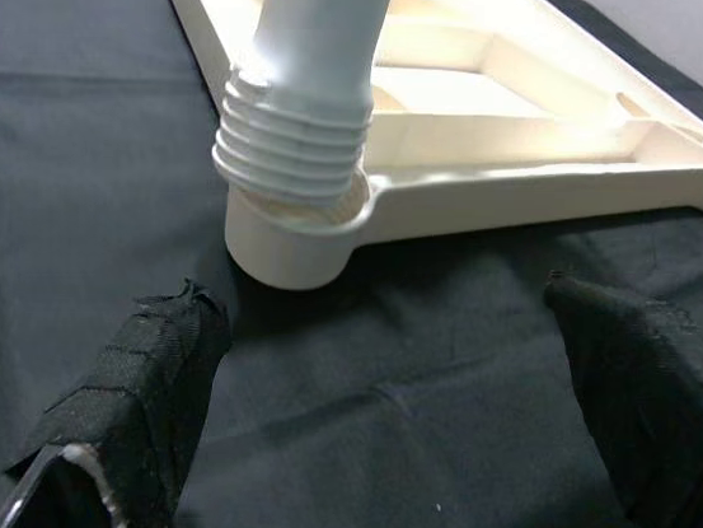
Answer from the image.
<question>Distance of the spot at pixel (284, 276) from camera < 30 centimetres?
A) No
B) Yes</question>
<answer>B</answer>
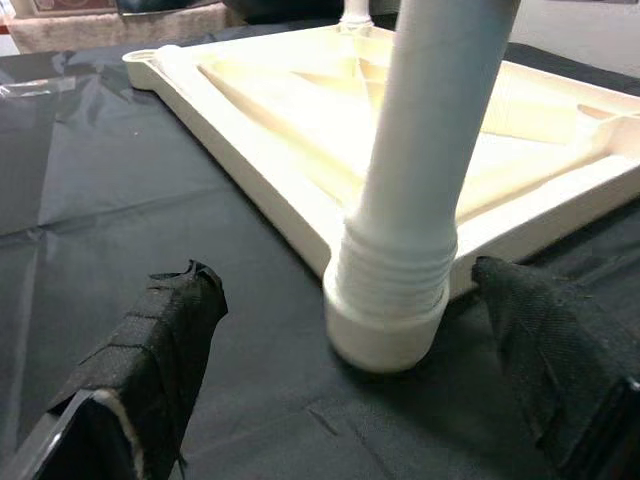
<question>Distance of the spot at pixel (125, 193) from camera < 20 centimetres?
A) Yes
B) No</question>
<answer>B</answer>
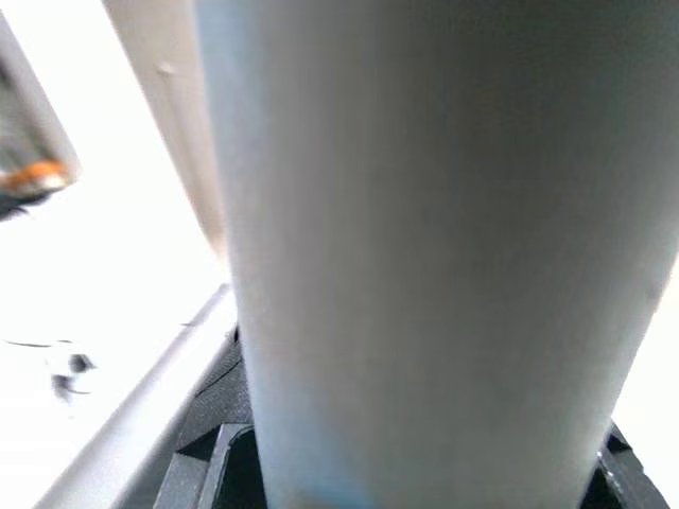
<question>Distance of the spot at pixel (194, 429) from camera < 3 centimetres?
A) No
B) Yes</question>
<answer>A</answer>
